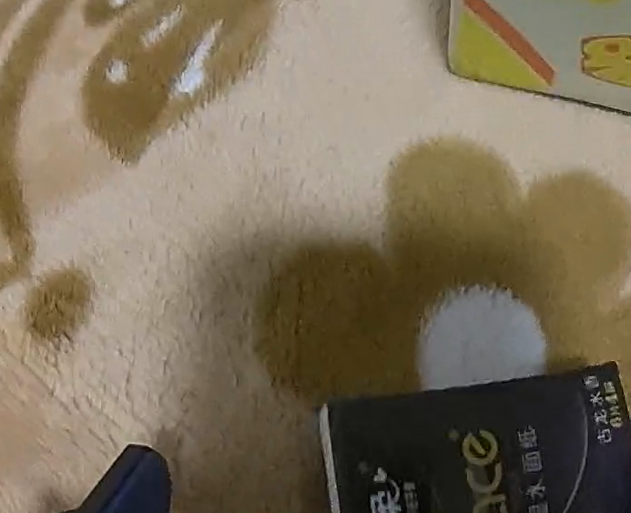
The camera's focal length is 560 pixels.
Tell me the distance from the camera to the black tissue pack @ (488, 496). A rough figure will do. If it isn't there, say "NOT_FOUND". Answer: 96 mm
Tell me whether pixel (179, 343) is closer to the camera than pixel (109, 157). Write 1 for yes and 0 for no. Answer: 1
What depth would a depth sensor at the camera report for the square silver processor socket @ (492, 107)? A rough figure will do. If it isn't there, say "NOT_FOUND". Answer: NOT_FOUND
